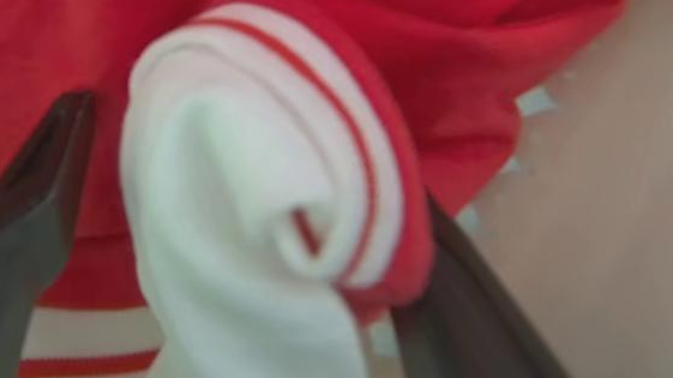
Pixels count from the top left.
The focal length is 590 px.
<question>Compare the surface at [74, 343] with the surface at [516, 342]: which one is closer to the camera? Tell me briefly.</question>
<answer>The surface at [516, 342] is nearer.</answer>
<question>Can you measure the surface at [479, 310] to the surface at [40, 240]? (in mm) Tell me briefly.</question>
<answer>Around 54 mm, point to point.</answer>
<question>camera to the surface at [31, 165] distance pls
(in mm) Tell me briefly.</question>
<answer>The surface at [31, 165] sits about 77 mm away.</answer>
<question>distance camera the surface at [40, 240]
(in mm) Tell me briefly.</question>
<answer>Looks like 73 mm.</answer>
<question>Roughly how far is the surface at [31, 165] from the surface at [74, 343] in the actual scene? (in mm) Tell me briefly.</question>
<answer>It's about 45 mm.</answer>
